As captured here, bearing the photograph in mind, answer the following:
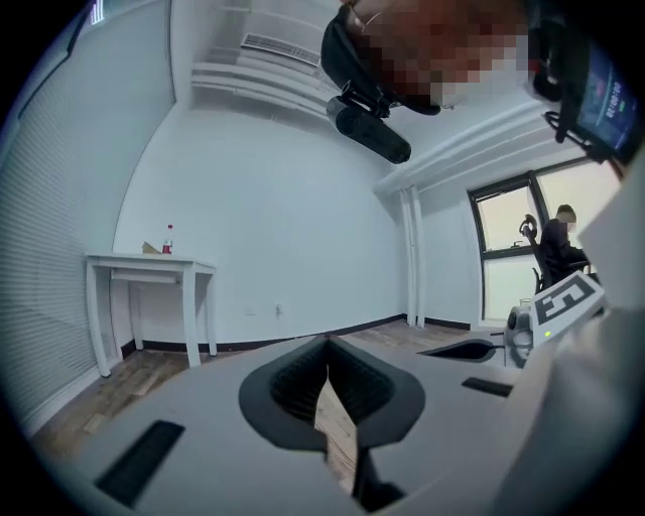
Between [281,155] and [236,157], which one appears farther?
[281,155]

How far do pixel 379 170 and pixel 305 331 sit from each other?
2.616 m

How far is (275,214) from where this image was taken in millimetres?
1433

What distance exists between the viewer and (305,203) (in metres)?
1.592

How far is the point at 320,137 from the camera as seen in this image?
178.4 cm

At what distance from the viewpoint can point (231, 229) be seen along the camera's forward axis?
1235 millimetres

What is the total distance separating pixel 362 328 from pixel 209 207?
6.945 ft

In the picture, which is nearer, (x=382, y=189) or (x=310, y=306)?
(x=310, y=306)

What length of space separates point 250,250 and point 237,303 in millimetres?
491

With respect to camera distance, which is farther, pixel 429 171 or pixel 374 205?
pixel 374 205

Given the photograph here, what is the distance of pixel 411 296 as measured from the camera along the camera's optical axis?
1922 mm

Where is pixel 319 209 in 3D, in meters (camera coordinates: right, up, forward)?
(-0.038, 0.572, 1.665)

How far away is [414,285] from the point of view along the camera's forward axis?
1925 mm

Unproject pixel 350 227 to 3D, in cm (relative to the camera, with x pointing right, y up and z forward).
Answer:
(33.2, 40.1, 183.4)

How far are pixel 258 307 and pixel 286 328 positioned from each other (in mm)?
337

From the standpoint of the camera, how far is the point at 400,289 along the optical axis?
7.106 feet

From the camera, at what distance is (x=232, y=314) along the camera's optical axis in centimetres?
117.3

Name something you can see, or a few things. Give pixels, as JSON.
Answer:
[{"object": "white tabletop", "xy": [150, 266]}, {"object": "window", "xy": [504, 252]}, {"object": "person", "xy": [558, 236]}, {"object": "small bottle", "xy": [168, 241]}]
